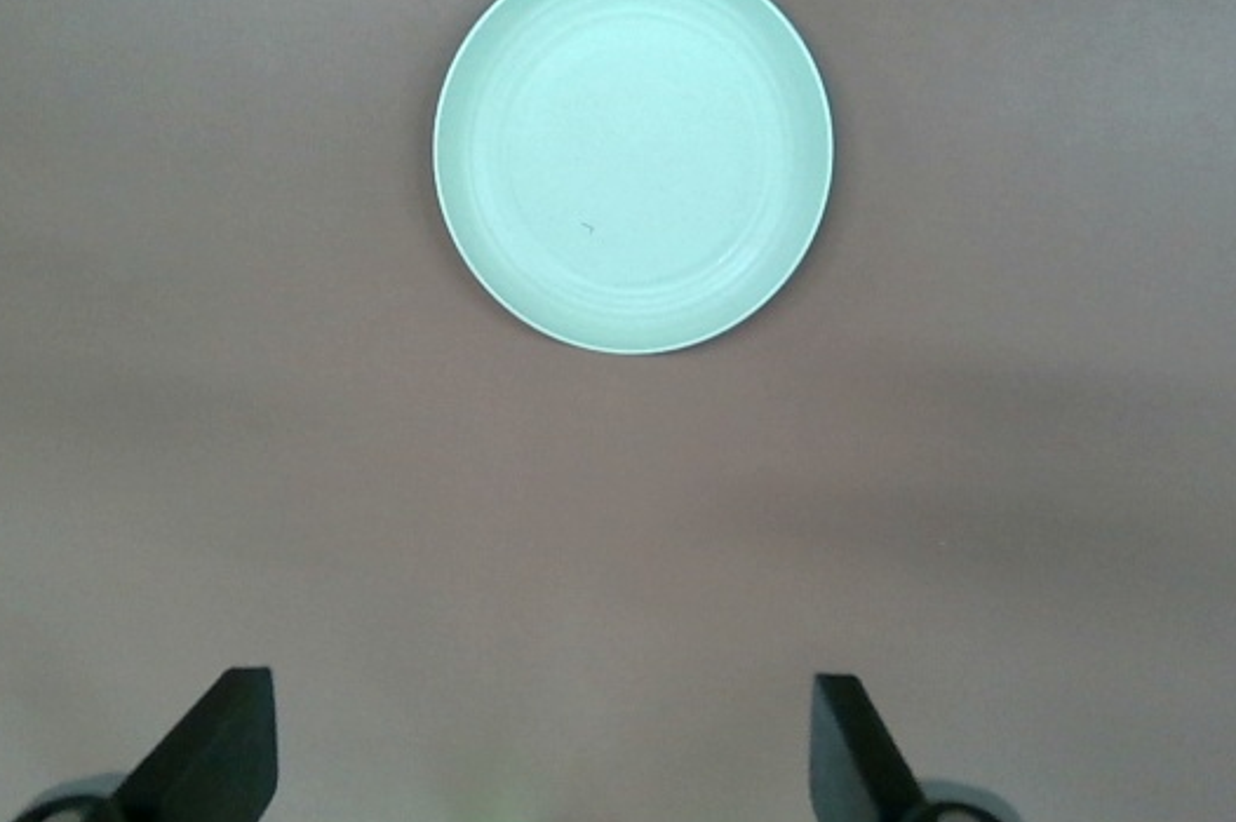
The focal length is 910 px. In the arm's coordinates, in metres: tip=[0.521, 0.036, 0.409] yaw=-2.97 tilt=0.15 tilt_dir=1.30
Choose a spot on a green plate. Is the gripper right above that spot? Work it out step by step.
Green plate: pixel (635, 151)
Spot straight below the gripper: (629, 297)
Offset right in the picture ≈ 0.004 m
Offset up in the picture ≈ 0.087 m
Picture right, in the arm's axes = (cos(yaw), sin(yaw)) = (cos(-2.97), sin(-2.97)) = (-0.985, -0.171)
Picture up, in the arm's axes = (-sin(yaw), cos(yaw)) = (0.171, -0.985)
Move = offset right × picture right + offset up × picture up = 0.004 × (-0.985, -0.171) + 0.087 × (0.171, -0.985) = (0.011, -0.086) m
New position = tip + move = (0.521, 0.036) + (0.011, -0.086) = (0.532, -0.050) m
Length of the move = √(0.011² + (-0.086)²) = 0.087 m
Lined up (within 0.02 m)? 0.087 ≥ 0.02, so no
